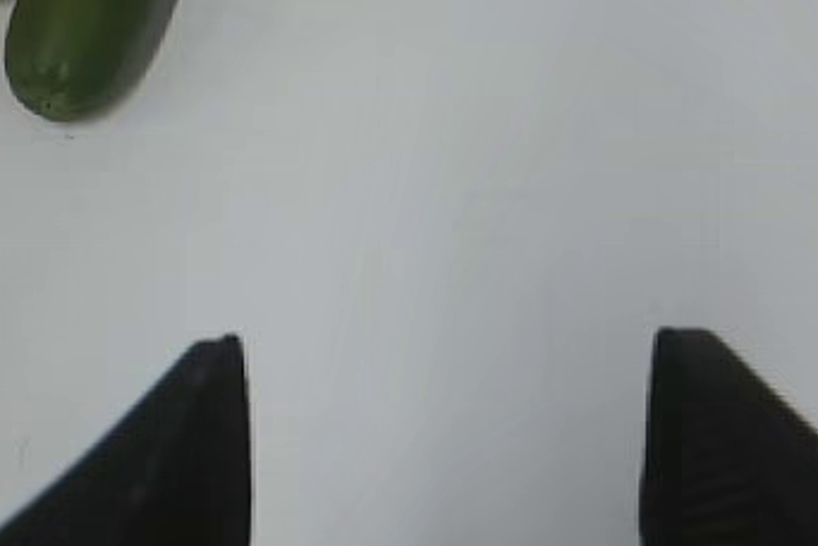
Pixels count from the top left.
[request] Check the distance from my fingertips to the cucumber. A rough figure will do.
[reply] approx. 306 millimeters
